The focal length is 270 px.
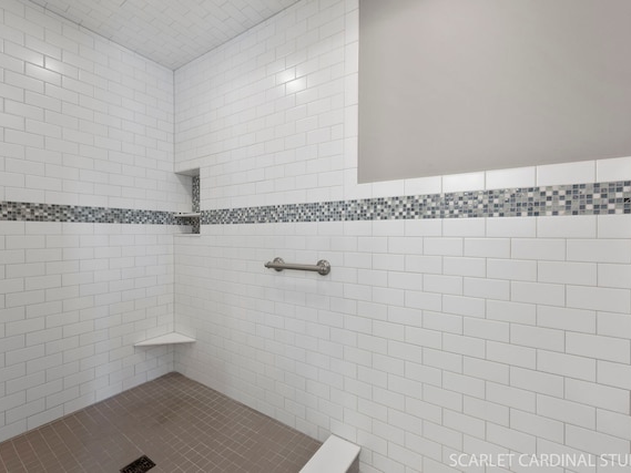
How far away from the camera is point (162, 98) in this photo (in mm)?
2512

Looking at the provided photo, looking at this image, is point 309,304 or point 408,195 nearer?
point 408,195

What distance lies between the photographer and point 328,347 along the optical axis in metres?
1.63

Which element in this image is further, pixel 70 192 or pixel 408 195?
pixel 70 192

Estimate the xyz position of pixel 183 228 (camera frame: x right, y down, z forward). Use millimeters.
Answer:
(-1285, -76, 2720)

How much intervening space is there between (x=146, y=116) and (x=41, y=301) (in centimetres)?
161

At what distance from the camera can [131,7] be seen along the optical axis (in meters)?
1.85

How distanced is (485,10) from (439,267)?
1148mm

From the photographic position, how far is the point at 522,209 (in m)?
1.09

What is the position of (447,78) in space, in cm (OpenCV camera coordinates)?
(62, -74, 126)

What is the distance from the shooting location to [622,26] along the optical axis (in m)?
0.93

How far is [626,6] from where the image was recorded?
3.03 feet

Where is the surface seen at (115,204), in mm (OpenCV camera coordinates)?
(-1598, -258, 2249)

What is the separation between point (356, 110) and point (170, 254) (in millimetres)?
2100

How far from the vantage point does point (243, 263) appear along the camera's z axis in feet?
6.76

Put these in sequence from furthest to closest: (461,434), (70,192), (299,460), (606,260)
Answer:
(70,192) → (299,460) → (461,434) → (606,260)

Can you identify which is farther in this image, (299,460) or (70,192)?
(70,192)

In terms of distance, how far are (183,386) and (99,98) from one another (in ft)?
7.89

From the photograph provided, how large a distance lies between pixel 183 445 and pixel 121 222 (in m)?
1.70

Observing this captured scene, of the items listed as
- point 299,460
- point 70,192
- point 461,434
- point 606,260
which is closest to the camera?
point 606,260

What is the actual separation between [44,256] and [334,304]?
1990 mm

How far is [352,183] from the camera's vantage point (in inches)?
60.7

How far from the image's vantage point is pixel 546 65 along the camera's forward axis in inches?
41.5
